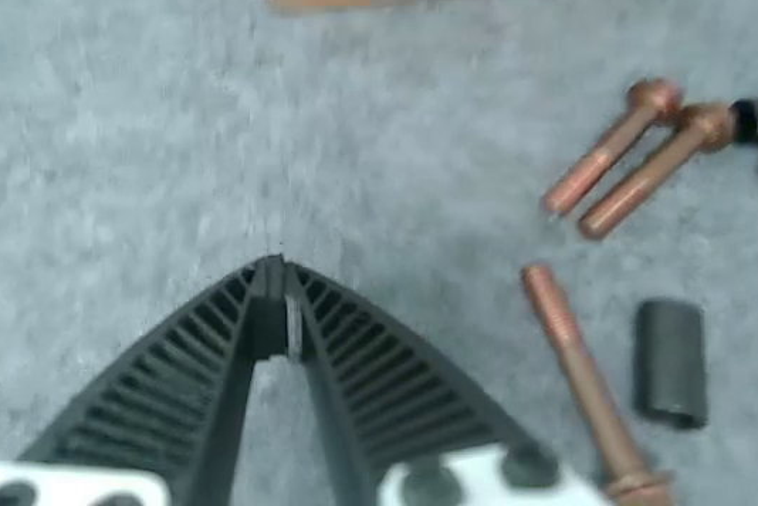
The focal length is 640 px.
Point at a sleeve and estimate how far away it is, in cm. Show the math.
Location: (670, 361)
Edges: (670, 299), (670, 425)
Apparent size = 425 - 299 = 126 px
Physical size ~ 3.7 cm
Distance from the camera = focal length * physical size / apparent size = 640 * 3.7 / 126 = 18.8 cm
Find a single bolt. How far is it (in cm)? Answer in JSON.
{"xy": [579, 381], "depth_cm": 18.9}
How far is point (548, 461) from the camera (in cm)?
7.4
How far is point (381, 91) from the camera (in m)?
0.254
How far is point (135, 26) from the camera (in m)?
0.266
